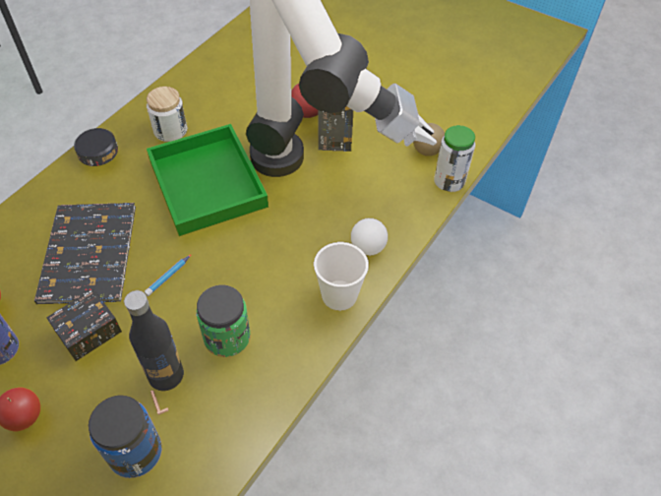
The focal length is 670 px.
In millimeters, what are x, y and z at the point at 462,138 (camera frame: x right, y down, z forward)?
(244, -202, 1257)

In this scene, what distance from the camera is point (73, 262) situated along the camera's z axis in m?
1.22

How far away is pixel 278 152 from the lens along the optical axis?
1.31 meters

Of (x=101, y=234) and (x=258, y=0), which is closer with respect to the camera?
(x=258, y=0)

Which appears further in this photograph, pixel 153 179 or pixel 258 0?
pixel 153 179

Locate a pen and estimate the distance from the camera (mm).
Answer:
(166, 276), 1208 mm

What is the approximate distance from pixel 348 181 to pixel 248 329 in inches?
15.98

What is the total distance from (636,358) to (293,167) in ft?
3.96

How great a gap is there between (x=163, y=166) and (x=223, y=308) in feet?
1.48

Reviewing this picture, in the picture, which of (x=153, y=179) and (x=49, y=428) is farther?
(x=153, y=179)

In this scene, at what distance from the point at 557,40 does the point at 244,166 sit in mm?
832

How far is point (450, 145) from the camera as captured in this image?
1255 millimetres

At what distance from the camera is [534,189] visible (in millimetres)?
2324

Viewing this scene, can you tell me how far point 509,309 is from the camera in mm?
2039

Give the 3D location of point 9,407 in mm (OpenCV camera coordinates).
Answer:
(-486, 242, 1001)

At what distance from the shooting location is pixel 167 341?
3.260ft

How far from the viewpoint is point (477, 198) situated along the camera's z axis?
7.534ft

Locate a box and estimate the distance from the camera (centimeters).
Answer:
(85,324), 110.2 centimeters

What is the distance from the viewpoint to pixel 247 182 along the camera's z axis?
1.35 metres

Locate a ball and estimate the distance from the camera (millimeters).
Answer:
[369,236], 1205 millimeters
